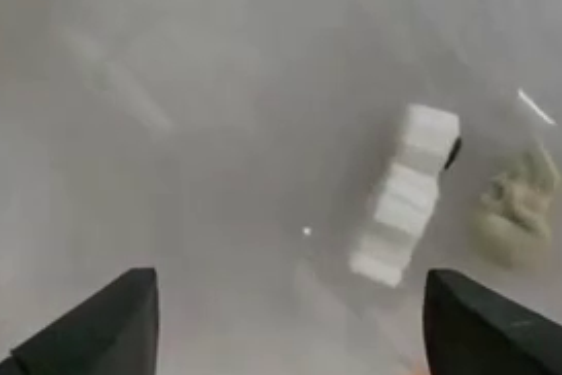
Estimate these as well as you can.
How long is the small white bone located at [406, 198] please? Use mm. Answer in JSON.
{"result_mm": 38}

Width across the small white bone located at [406, 198], please. Use mm. Answer in JSON.
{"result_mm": 12}

Camera-to-tan skull located at [519, 209] range? Use mm. Answer in JSON.
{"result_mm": 131}

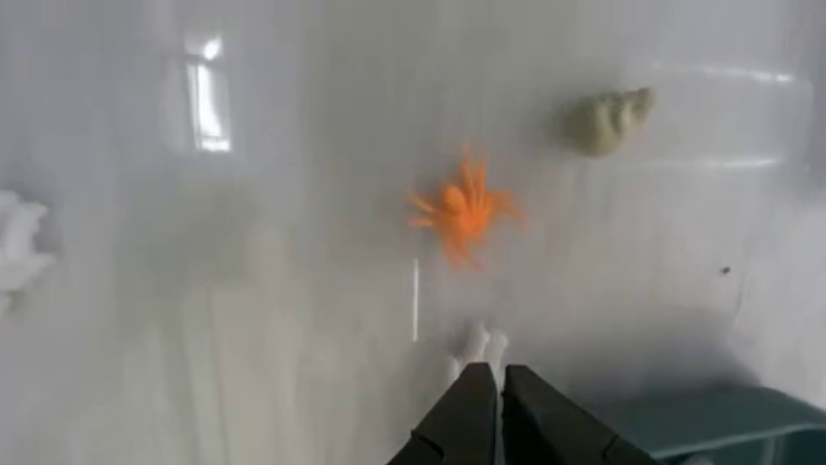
How long is the tan skull located at [613, 119] please? Use mm. Answer in JSON.
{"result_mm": 23}

Width across the tan skull located at [613, 119], please. Use mm. Answer in JSON.
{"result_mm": 16}

Camera-to-tan skull located at [613, 119] range? Use mm. Answer in JSON.
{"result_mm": 148}

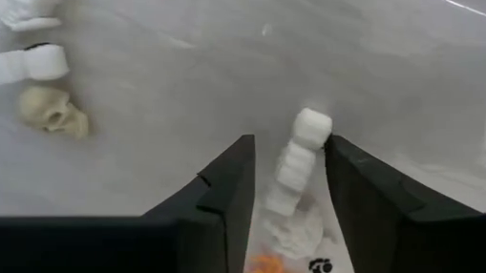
Camera-to-tan skull located at [52, 112] range? Use mm. Answer in JSON.
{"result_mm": 109}

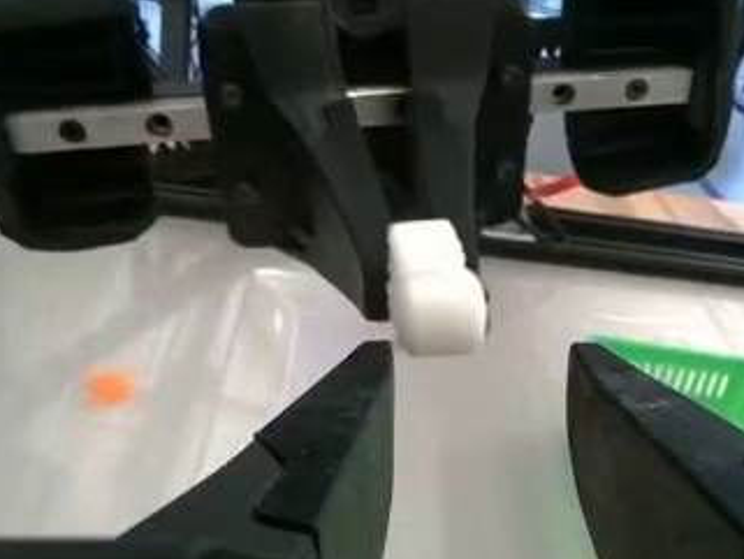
Camera-to-small white trinket located at [436, 286] range? Use mm. Answer in JSON.
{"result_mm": 122}

